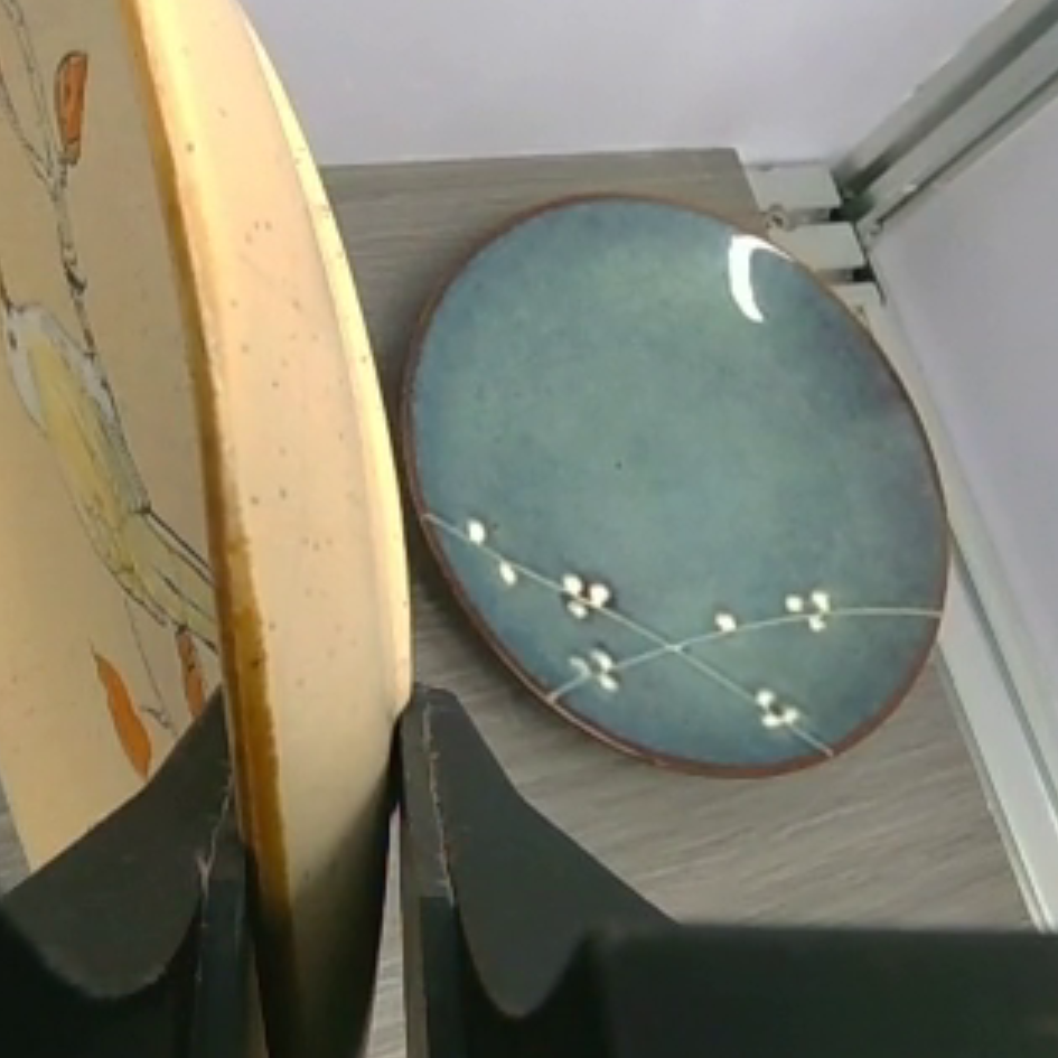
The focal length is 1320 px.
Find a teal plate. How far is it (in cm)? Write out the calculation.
Position in the image: (673, 475)
Opposite edges: (485, 246), (871, 728)
Size in the image = √((871 − 485)² + (728 − 246)²) = 618 px
Actual size ≈ 20.8 cm
Distance from the camera = focal length × actual size / size in the image = 1320 × 20.8 / 618 = 44.4 cm
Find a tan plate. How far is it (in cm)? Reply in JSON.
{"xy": [223, 431], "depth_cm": 9.7}
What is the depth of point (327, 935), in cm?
11.1
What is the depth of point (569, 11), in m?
0.43
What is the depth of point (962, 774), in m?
0.47
